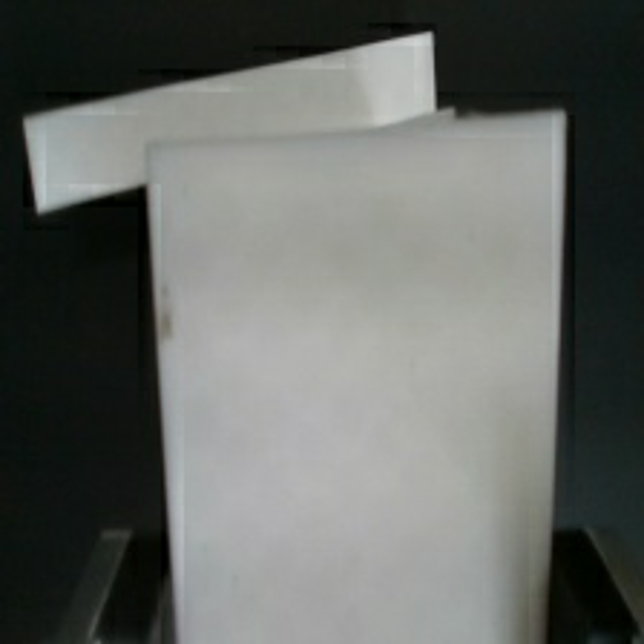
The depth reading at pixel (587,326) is 0.263 m.
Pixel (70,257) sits 0.216 m from the camera.
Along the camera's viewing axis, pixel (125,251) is 0.219 m out.
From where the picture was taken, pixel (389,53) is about 0.193 m away.
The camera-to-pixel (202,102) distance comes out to 0.186 m.
